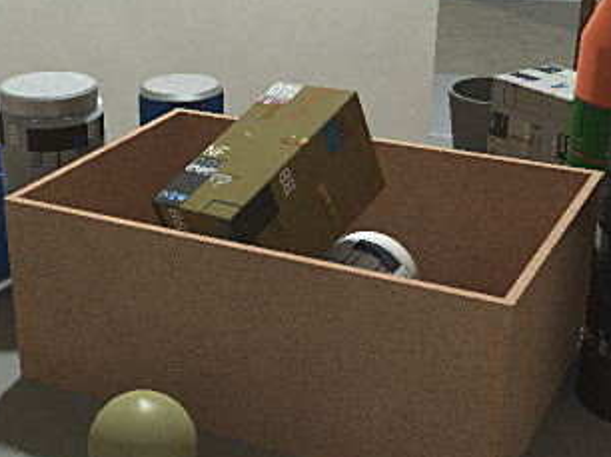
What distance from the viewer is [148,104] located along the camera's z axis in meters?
0.845

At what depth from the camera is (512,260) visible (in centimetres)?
73.8

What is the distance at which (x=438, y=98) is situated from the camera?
91.94 inches

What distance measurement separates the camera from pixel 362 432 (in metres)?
0.594

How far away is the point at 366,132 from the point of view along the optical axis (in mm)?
677

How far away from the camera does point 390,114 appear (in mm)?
1398

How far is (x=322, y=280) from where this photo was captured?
0.570 meters

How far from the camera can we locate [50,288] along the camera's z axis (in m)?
0.654

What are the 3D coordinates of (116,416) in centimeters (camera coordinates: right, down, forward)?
(-9.5, 9.5, 55.7)

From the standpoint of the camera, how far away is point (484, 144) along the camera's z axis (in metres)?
0.947

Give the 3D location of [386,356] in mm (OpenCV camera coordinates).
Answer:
(41, 65, 570)
